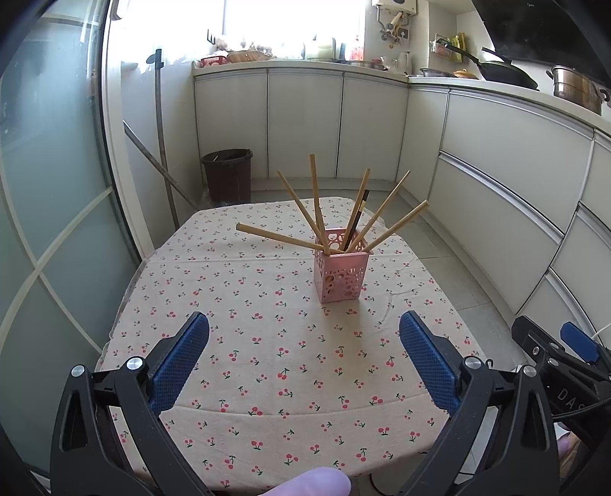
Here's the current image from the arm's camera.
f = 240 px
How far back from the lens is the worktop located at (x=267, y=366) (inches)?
11.5
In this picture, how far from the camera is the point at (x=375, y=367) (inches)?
11.4
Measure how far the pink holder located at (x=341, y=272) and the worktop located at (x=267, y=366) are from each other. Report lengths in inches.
6.9
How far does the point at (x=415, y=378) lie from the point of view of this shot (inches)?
10.7
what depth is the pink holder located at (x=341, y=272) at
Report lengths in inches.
13.9
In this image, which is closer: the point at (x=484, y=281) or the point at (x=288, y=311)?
point at (x=288, y=311)
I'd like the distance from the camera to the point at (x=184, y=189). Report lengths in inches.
39.5
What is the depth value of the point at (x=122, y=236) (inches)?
16.4
